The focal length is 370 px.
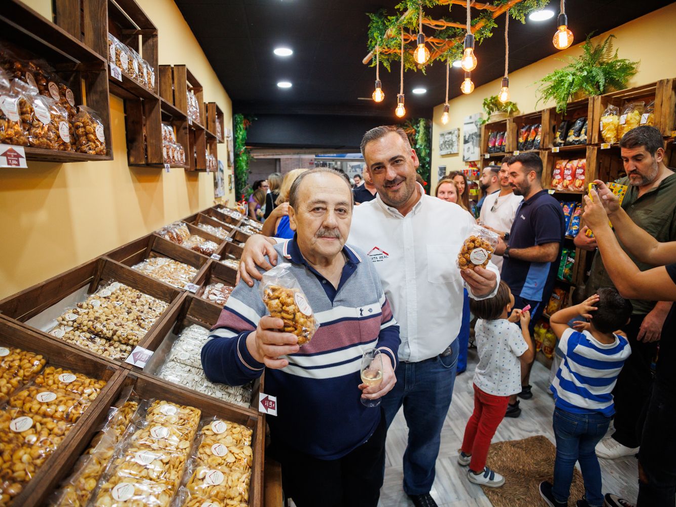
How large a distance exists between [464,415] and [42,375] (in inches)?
112

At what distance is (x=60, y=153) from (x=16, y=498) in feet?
3.39

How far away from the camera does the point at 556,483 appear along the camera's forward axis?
2.10 m

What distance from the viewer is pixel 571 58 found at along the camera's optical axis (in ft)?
15.0

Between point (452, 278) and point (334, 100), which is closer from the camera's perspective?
point (452, 278)

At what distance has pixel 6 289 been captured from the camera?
1387mm

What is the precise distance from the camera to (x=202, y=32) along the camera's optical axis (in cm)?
422

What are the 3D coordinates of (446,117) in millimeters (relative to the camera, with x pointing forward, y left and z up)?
(4551, -1336, 1677)

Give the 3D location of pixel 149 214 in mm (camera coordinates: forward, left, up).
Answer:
(2839, 1452, 298)

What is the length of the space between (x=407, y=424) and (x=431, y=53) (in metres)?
3.90

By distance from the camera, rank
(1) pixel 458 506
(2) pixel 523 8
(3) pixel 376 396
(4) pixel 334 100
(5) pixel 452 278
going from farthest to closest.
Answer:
(4) pixel 334 100 > (2) pixel 523 8 > (1) pixel 458 506 > (5) pixel 452 278 > (3) pixel 376 396

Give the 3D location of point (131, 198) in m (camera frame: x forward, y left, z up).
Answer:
(2.49, 1.39, 0.37)

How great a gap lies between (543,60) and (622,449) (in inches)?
188

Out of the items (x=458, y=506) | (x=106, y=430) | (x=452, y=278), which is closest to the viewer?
(x=106, y=430)

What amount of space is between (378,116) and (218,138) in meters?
4.95

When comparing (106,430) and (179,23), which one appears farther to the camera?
(179,23)

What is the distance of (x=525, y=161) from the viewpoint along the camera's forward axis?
311 cm

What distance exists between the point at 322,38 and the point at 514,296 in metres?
3.63

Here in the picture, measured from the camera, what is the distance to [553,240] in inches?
116

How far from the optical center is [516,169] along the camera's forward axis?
312cm

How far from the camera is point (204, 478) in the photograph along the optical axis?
1.07 meters

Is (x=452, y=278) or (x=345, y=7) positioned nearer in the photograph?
(x=452, y=278)

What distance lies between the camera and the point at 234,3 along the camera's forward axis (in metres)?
3.52
